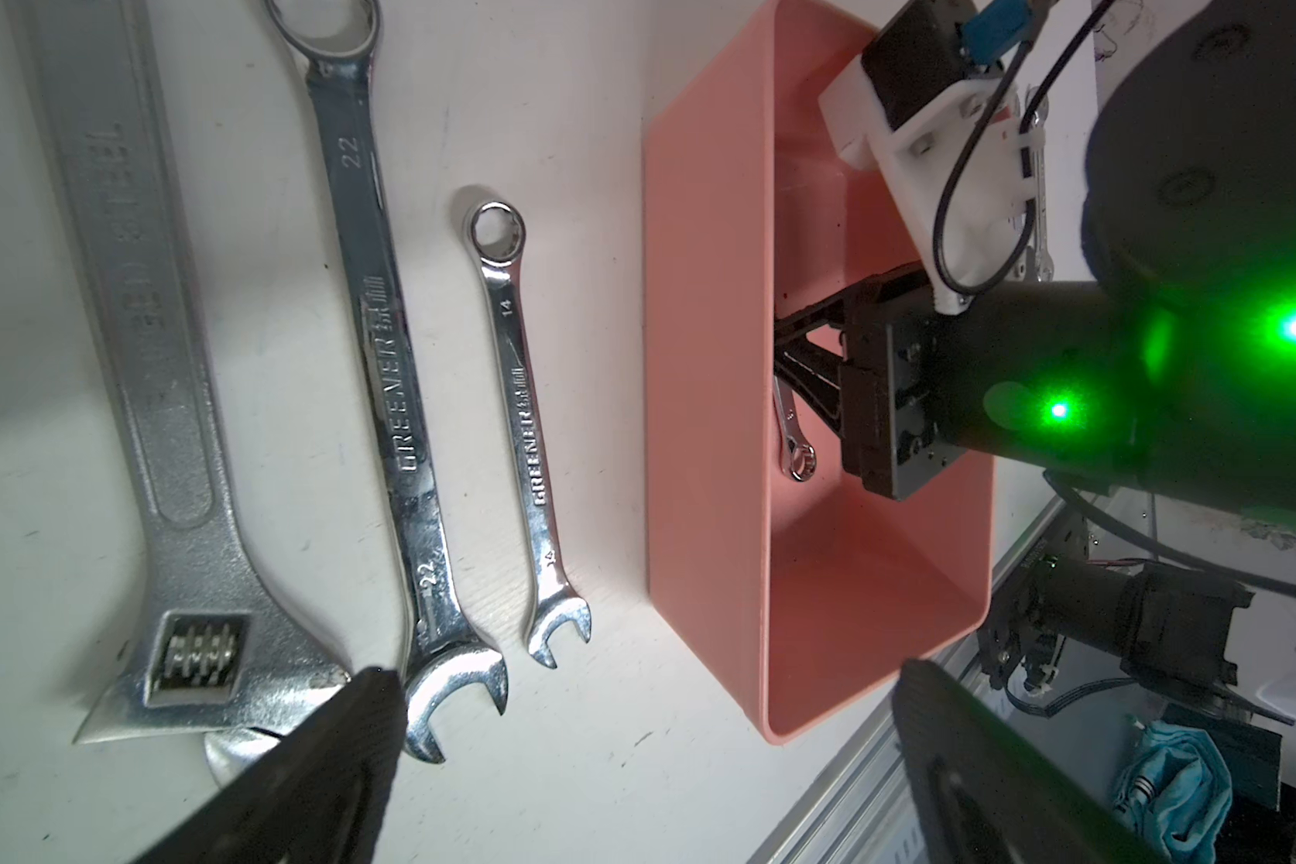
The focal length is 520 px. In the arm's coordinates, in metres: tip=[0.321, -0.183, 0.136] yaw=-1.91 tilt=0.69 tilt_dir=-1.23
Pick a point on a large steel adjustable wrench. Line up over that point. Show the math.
Large steel adjustable wrench: pixel (225, 665)
Going straight down, the gripper lands at: (480, 517)
Gap right in the picture ≈ -0.076 m
Gap up in the picture ≈ -0.027 m
Picture right, in the arm's axes = (cos(yaw), sin(yaw)) = (cos(-1.91), sin(-1.91)) = (-0.333, -0.943)
Picture up, in the arm's axes = (-sin(yaw), cos(yaw)) = (0.943, -0.333)
Move = gap right × picture right + gap up × picture up = -0.076 × (-0.333, -0.943) + (-0.027) × (0.943, -0.333) = (0.000, 0.081) m
Target = tip + move = (0.321, -0.183) + (0.000, 0.081) = (0.321, -0.102) m
Distance to move = √(0.000² + 0.081²) = 0.081 m
Lined up before moving (within 0.02 m)? 0.081 ≥ 0.02, so no
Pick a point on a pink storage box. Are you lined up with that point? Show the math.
Pink storage box: pixel (814, 581)
Going straight down, the gripper lands at: (480, 517)
Gap right in the picture ≈ 0.166 m
Gap up in the picture ≈ -0.054 m
Picture right, in the arm's axes = (cos(yaw), sin(yaw)) = (cos(-1.91), sin(-1.91)) = (-0.333, -0.943)
Picture up, in the arm's axes = (-sin(yaw), cos(yaw)) = (0.943, -0.333)
Move = gap right × picture right + gap up × picture up = 0.166 × (-0.333, -0.943) + (-0.054) × (0.943, -0.333) = (-0.106, -0.139) m
Target = tip + move = (0.321, -0.183) + (-0.106, -0.139) = (0.215, -0.322) m
Distance to move = √((-0.106)² + (-0.139)²) = 0.175 m
Lined up (within 0.02 m)? 0.175 ≥ 0.02, so no
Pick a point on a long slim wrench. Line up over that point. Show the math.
Long slim wrench: pixel (561, 607)
Going straight down, the gripper lands at: (480, 517)
Gap right in the picture ≈ 0.032 m
Gap up in the picture ≈ -0.041 m
Picture right, in the arm's axes = (cos(yaw), sin(yaw)) = (cos(-1.91), sin(-1.91)) = (-0.333, -0.943)
Picture up, in the arm's axes = (-sin(yaw), cos(yaw)) = (0.943, -0.333)
Move = gap right × picture right + gap up × picture up = 0.032 × (-0.333, -0.943) + (-0.041) × (0.943, -0.333) = (-0.049, -0.017) m
Target = tip + move = (0.321, -0.183) + (-0.049, -0.017) = (0.272, -0.200) m
Distance to move = √((-0.049)² + (-0.017)²) = 0.052 m
Lined up before moving (within 0.02 m)? 0.052 ≥ 0.02, so no
